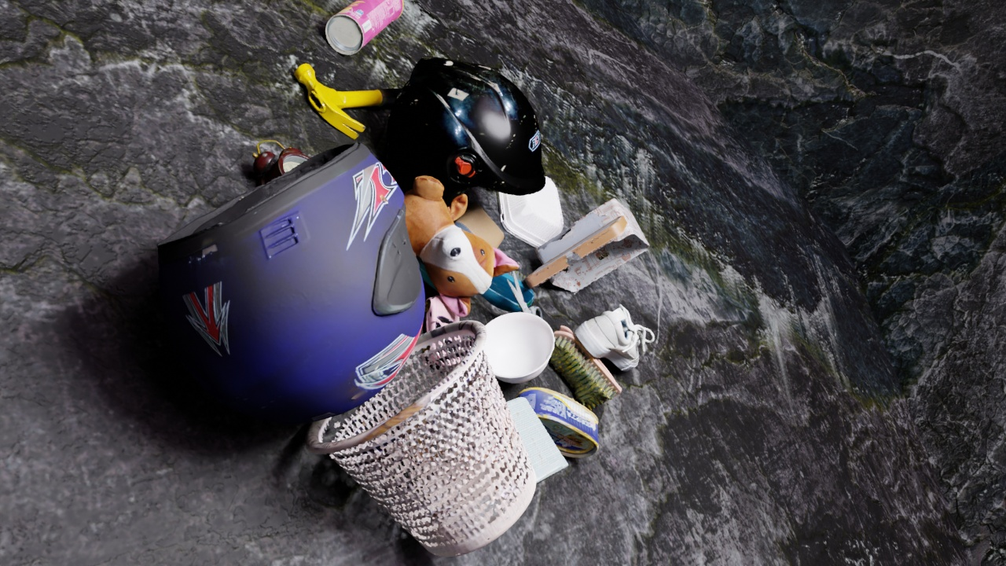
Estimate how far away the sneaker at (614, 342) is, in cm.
126.2
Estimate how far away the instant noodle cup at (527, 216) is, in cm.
138.6
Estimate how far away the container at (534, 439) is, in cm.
95.4
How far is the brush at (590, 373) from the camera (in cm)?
120.2
